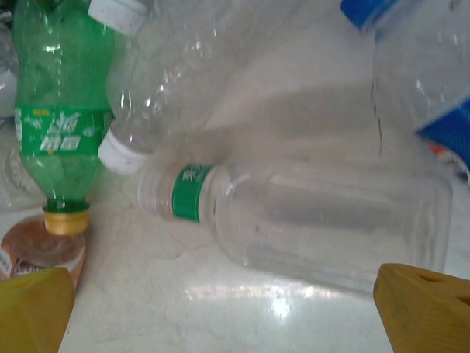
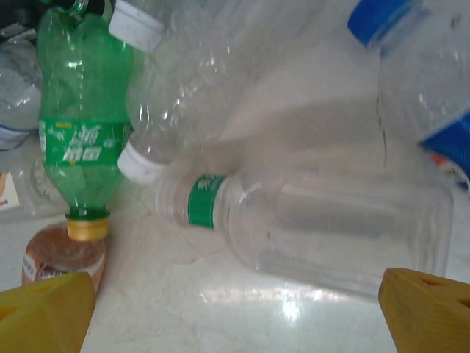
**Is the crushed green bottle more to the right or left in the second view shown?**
left

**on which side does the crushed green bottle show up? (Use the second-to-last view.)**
left

